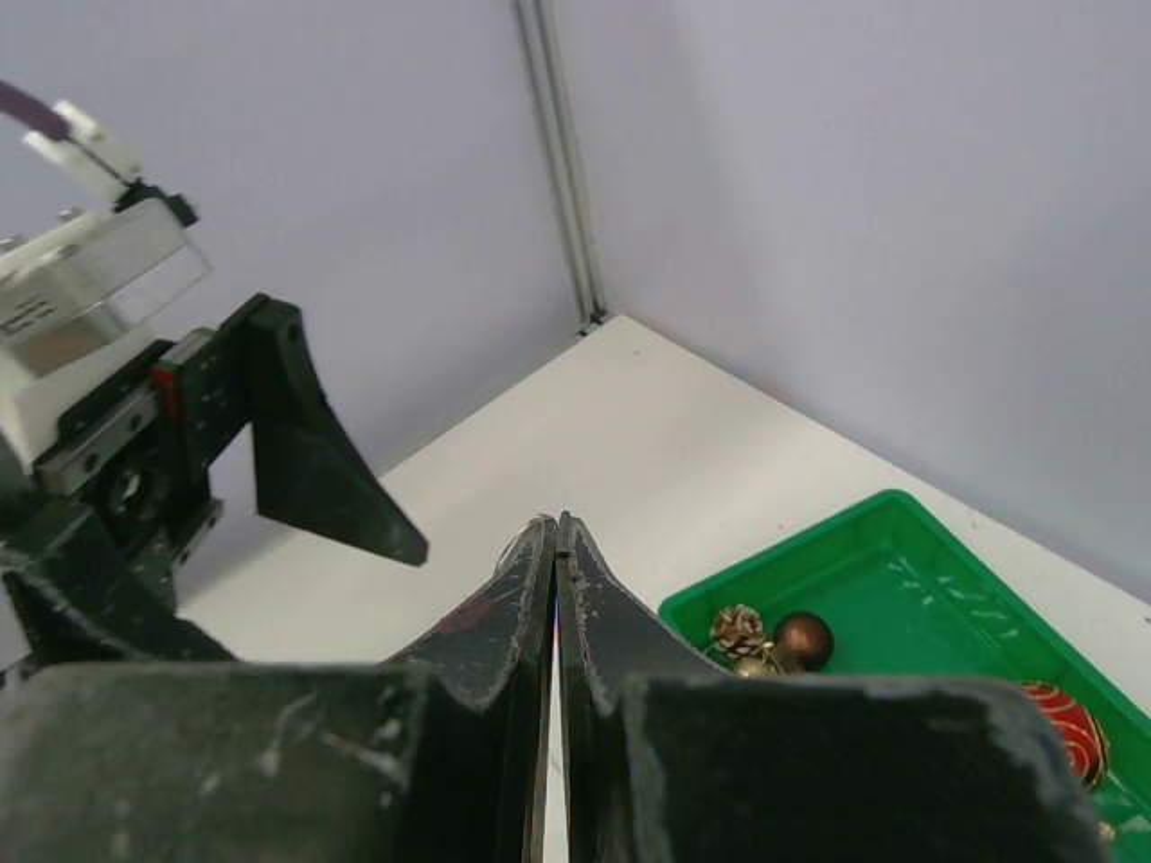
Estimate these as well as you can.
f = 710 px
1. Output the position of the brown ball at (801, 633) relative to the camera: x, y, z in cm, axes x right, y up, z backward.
(17.9, -15.5, -55.6)
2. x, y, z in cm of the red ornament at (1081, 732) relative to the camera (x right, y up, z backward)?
(32.5, -18.9, -44.7)
